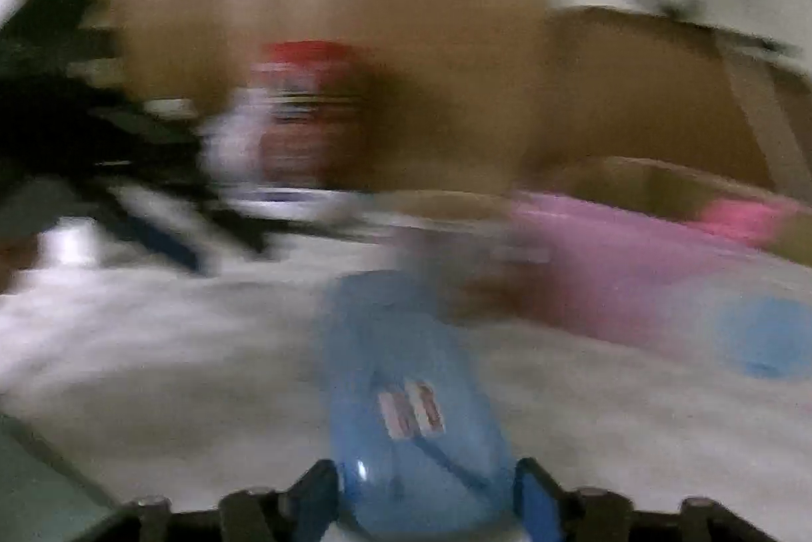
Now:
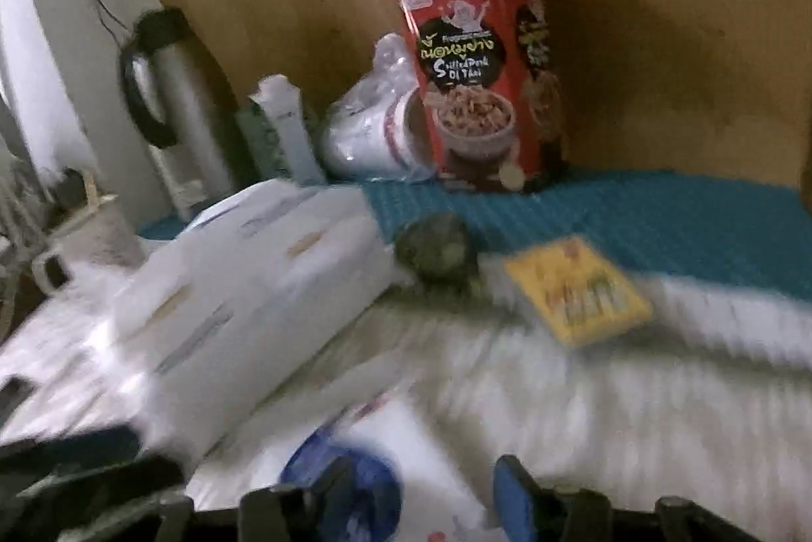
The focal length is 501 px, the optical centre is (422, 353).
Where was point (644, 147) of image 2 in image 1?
[404, 181]
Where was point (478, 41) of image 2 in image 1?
[305, 95]
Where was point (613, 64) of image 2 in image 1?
[392, 125]
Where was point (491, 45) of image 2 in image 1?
[311, 98]
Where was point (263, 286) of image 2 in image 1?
hidden
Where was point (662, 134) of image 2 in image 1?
[417, 173]
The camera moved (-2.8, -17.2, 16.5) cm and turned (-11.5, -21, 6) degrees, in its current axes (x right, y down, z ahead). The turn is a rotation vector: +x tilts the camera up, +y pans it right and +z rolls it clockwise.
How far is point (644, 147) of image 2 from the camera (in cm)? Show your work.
Match in image 1: (404, 181)
Lens distortion: too large to triangulate
Depth ≈ 37.4 cm
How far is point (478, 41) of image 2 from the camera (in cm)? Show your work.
Match in image 1: (305, 95)
Lens distortion: too large to triangulate
Depth ≈ 29.2 cm
